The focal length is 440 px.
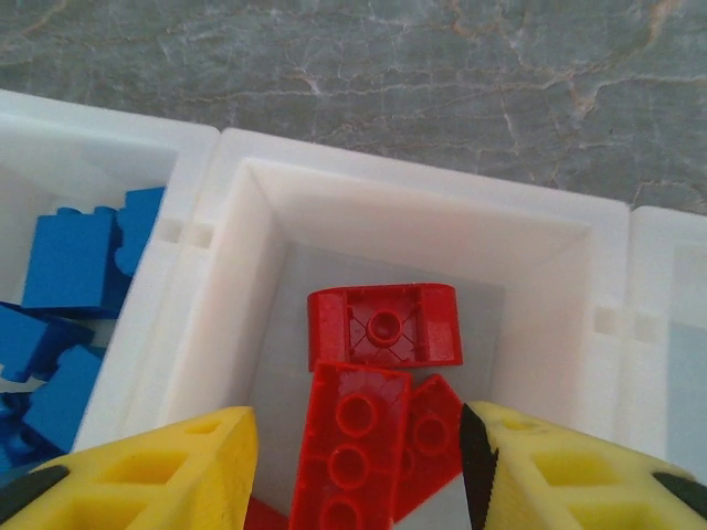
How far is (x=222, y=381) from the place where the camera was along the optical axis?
14.3 centimetres

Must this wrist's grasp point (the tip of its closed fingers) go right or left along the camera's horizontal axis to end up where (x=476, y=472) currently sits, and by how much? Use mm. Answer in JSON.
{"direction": "right", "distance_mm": 23}

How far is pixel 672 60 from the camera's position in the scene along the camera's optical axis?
0.734 feet

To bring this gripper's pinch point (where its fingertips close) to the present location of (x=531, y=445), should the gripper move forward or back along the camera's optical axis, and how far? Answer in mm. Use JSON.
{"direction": "back", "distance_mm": 23}

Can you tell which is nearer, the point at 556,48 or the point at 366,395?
the point at 366,395

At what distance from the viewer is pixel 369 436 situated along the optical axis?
134 mm

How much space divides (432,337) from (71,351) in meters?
0.135

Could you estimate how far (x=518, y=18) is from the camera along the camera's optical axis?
23.4cm

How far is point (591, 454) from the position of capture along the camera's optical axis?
68 mm

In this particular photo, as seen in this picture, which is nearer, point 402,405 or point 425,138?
point 402,405

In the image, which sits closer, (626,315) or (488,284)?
(626,315)

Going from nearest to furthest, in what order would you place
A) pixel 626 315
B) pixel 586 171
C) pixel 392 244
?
pixel 626 315
pixel 392 244
pixel 586 171

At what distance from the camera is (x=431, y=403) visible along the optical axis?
0.145 metres

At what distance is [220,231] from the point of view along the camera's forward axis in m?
0.122

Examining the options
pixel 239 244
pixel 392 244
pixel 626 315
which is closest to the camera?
pixel 626 315

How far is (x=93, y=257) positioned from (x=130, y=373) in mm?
78

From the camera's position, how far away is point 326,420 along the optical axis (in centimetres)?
13.8

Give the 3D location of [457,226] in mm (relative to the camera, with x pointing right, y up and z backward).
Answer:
(34, 12, -134)

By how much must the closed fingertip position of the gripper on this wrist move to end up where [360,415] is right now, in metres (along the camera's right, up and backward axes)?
(0.003, -0.012, -0.043)

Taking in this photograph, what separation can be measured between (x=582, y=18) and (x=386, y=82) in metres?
0.114

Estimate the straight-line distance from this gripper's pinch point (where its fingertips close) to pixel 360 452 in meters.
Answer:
0.044

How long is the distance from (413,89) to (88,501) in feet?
0.715

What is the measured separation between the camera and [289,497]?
172mm

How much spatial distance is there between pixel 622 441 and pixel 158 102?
0.244 metres

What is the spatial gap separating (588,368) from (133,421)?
116mm

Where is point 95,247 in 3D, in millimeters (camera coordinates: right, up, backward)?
(-100, 7, -170)

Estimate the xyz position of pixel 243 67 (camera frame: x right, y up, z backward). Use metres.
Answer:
(-0.056, 0.106, -0.232)
